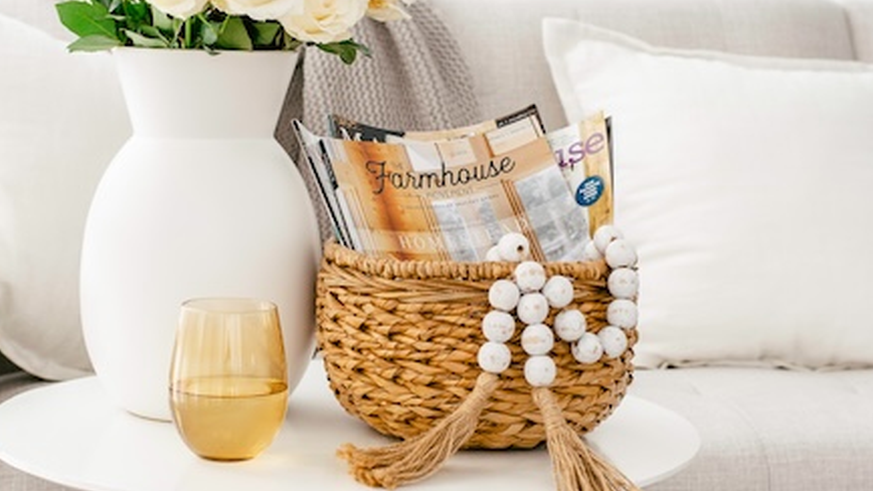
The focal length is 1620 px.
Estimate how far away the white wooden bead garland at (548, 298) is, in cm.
118.3
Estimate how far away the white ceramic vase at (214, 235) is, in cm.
131.0
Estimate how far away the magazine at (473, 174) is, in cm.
134.3
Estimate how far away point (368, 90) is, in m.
1.97
